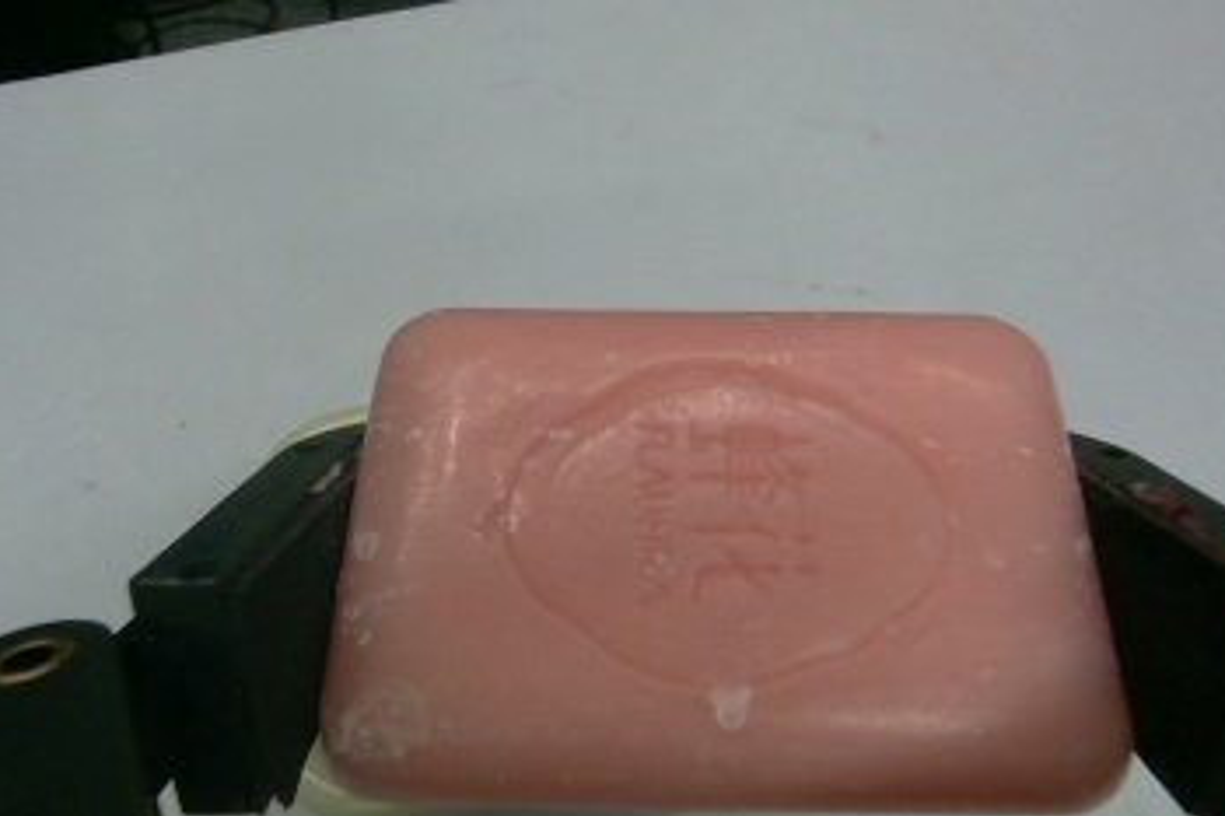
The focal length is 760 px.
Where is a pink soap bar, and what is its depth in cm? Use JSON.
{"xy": [719, 576], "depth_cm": 7.2}
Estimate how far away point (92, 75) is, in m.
0.270
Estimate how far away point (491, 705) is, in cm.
6.8
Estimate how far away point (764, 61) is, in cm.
28.0
